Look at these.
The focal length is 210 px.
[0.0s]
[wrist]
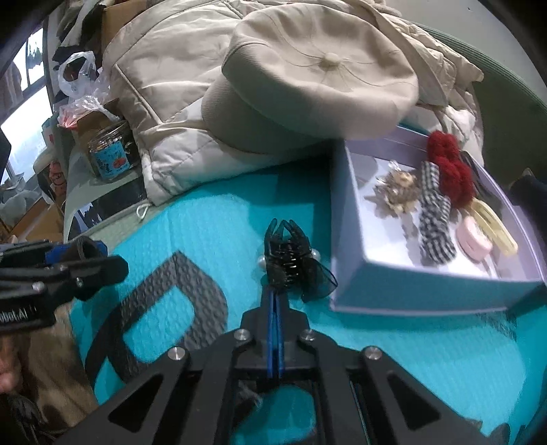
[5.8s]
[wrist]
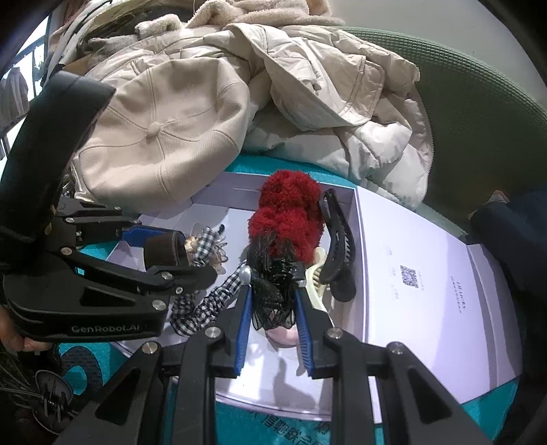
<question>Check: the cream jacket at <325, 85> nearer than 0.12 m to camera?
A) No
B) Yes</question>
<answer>A) No</answer>
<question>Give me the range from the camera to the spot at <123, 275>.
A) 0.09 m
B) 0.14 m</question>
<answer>A) 0.09 m</answer>
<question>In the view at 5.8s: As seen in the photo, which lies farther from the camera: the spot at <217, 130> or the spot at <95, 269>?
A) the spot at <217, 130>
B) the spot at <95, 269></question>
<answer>A) the spot at <217, 130></answer>
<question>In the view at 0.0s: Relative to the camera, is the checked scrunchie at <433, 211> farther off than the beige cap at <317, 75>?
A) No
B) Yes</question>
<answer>A) No</answer>
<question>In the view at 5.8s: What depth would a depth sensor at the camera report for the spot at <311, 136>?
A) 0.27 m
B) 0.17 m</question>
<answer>A) 0.27 m</answer>
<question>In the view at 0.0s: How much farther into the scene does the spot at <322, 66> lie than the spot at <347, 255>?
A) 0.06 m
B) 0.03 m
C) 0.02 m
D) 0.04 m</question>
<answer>D) 0.04 m</answer>
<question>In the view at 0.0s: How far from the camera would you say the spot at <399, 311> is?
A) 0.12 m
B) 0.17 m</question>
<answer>A) 0.12 m</answer>
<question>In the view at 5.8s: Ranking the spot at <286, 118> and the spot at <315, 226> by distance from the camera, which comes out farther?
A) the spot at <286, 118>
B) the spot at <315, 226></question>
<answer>A) the spot at <286, 118></answer>
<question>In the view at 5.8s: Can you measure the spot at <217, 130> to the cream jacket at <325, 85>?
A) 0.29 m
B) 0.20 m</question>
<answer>B) 0.20 m</answer>
